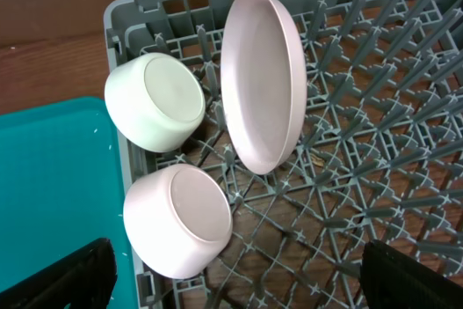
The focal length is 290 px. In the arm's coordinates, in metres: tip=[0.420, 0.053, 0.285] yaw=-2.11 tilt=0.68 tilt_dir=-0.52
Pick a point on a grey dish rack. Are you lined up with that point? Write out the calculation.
Grey dish rack: pixel (396, 175)
Spot straight below the gripper: (240, 229)
Error right in the picture ≈ 0.208 m
Error up in the picture ≈ 0.071 m
Picture right, in the arm's axes = (cos(yaw), sin(yaw)) = (cos(-2.11), sin(-2.11)) = (-0.513, -0.858)
Picture up, in the arm's axes = (-sin(yaw), cos(yaw)) = (0.858, -0.513)
Move = error right × picture right + error up × picture up = 0.208 × (-0.513, -0.858) + 0.071 × (0.858, -0.513) = (-0.046, -0.215) m
Target = tip + move = (0.420, 0.053) + (-0.046, -0.215) = (0.374, -0.162) m
Length of the move = √((-0.046)² + (-0.215)²) = 0.220 m
Lined up (within 0.02 m)? 0.220 ≥ 0.02, so no
